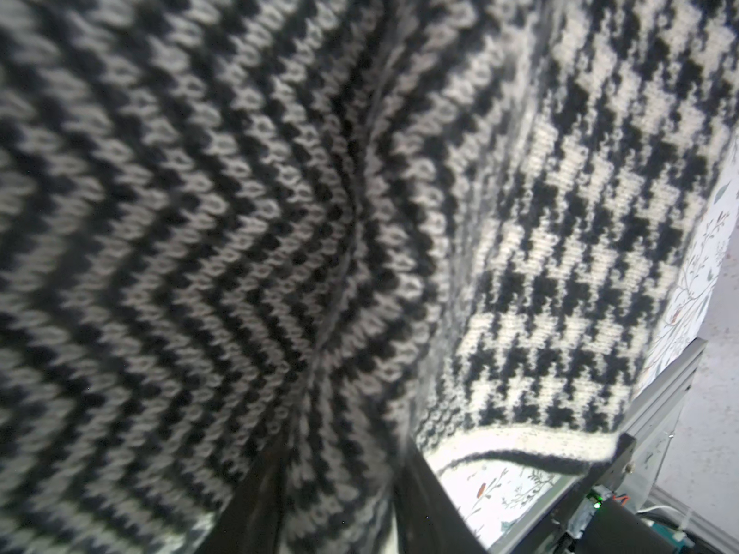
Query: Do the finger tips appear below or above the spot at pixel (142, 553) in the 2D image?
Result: above
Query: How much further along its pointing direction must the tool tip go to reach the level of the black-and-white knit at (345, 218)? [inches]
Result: 0.7
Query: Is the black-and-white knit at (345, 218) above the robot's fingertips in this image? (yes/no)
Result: yes
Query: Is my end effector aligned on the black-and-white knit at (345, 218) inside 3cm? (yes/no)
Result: no
